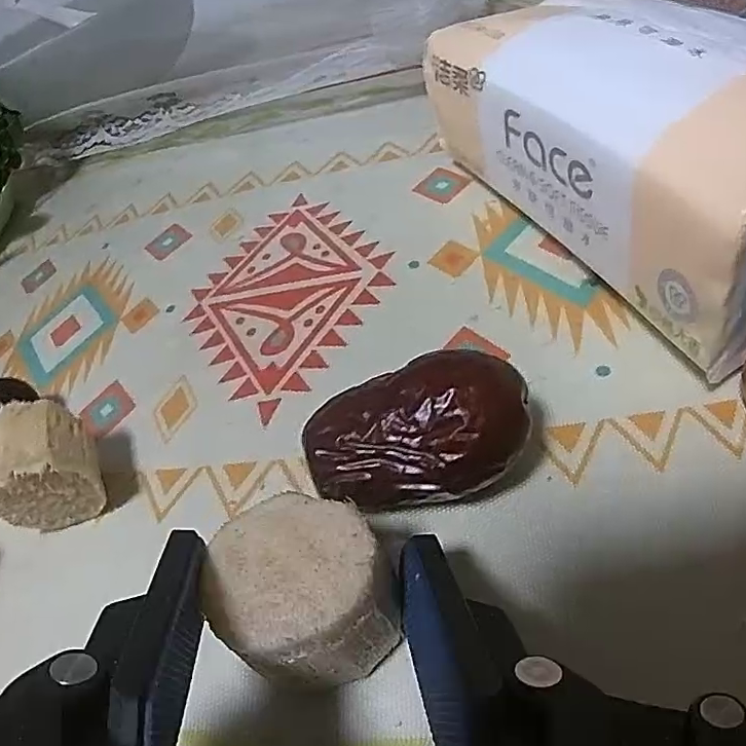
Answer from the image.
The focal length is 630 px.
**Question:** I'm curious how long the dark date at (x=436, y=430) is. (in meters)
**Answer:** 0.049

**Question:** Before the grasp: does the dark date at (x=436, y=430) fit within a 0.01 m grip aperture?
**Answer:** No

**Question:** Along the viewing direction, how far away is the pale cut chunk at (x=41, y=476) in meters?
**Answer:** 0.151

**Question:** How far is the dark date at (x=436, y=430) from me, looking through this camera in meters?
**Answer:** 0.124

